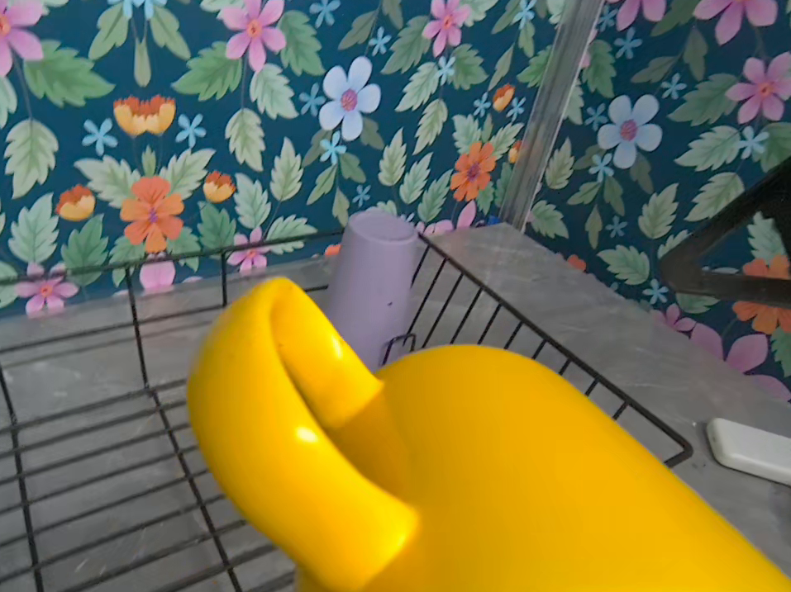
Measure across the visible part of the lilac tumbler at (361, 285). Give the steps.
Real span ≈ 6.8 cm
Endpoints: (332, 277), (410, 300)
Apparent span = √((410 − 332)² + (300 − 277)²) = 81 px
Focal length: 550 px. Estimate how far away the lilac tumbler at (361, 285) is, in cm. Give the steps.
Depth = focal length × real span ÷ apparent span = 550 × 6.8 ÷ 81 = 46.2 cm
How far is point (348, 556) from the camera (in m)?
0.073
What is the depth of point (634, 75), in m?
0.731
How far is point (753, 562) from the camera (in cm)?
6.8
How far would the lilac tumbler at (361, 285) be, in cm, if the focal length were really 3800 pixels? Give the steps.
Depth = focal length × real span ÷ apparent span = 3800 × 6.8 ÷ 81 = 319.0 cm
